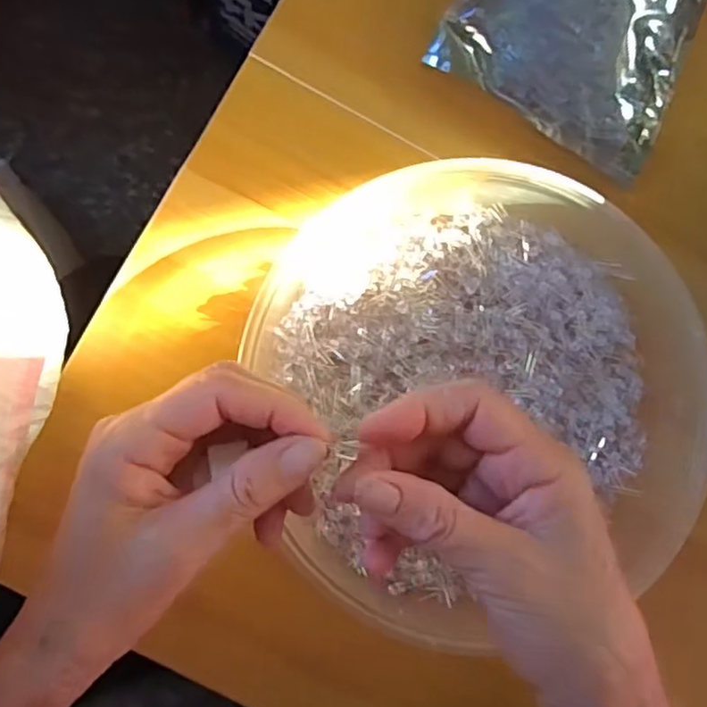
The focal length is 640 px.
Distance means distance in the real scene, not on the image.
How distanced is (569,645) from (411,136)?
0.267 m

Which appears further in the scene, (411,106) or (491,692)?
(411,106)

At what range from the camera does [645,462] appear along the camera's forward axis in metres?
0.337

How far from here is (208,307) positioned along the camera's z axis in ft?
1.089

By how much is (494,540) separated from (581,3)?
286 mm

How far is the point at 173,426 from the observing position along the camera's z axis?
0.224m

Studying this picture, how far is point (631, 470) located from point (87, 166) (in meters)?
0.858

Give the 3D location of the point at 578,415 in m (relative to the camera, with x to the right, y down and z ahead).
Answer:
(0.119, 0.033, 0.341)

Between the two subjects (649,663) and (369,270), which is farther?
(369,270)

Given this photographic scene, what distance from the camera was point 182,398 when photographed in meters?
0.224

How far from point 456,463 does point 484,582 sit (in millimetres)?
48

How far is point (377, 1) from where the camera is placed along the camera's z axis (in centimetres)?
34.9

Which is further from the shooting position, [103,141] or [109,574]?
[103,141]

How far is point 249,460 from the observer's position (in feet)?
0.736

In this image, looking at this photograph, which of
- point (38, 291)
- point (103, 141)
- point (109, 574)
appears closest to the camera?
point (109, 574)

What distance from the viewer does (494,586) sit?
0.707 ft

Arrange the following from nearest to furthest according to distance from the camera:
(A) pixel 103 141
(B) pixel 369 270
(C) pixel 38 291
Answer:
(C) pixel 38 291, (B) pixel 369 270, (A) pixel 103 141

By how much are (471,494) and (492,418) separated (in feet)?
0.130

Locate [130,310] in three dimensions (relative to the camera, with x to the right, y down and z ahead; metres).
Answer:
(-0.115, -0.022, 0.328)

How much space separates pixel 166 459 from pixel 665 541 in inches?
9.47

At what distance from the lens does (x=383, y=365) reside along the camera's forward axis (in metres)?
0.330

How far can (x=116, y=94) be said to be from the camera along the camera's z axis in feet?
3.025

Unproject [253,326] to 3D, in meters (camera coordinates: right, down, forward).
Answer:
(-0.046, -0.013, 0.295)
